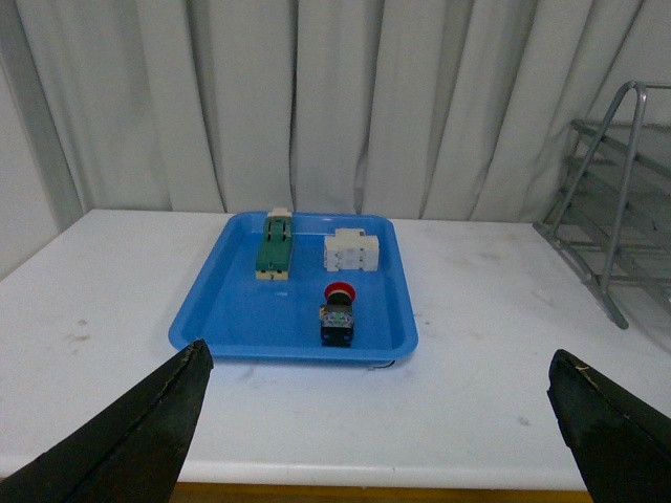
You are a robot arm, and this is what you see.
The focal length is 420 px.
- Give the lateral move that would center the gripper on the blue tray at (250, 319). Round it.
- Looks like 11 cm left.
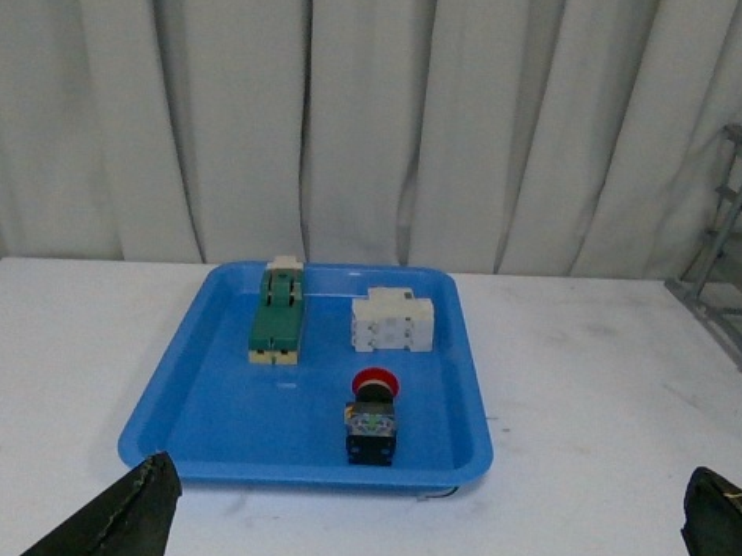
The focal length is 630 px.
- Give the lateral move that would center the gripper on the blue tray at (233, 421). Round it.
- Looks like 11 cm left.
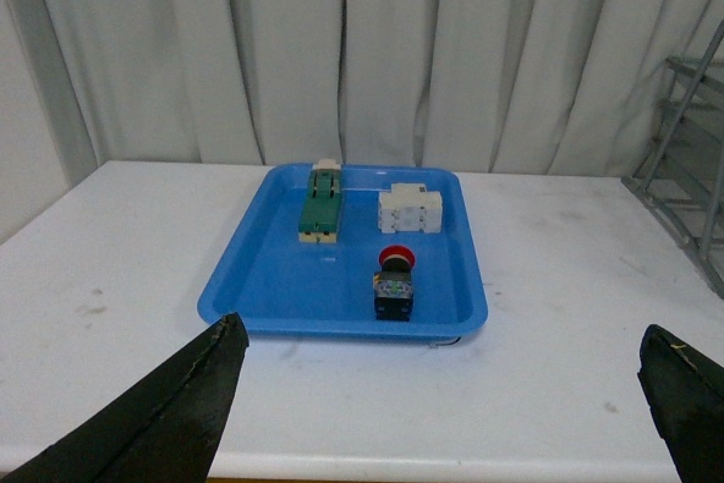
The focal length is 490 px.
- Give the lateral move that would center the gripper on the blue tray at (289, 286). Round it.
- Looks like 11 cm left.
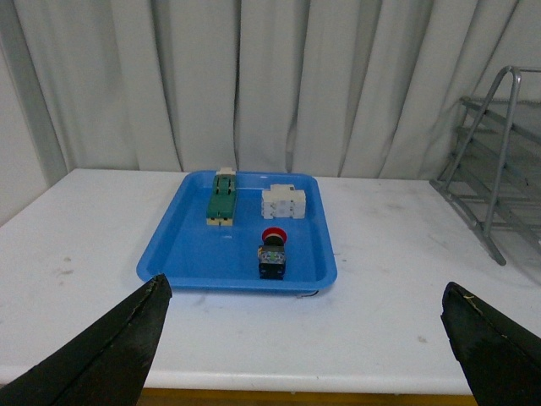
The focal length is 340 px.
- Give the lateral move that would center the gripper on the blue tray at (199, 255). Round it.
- Looks like 11 cm left.
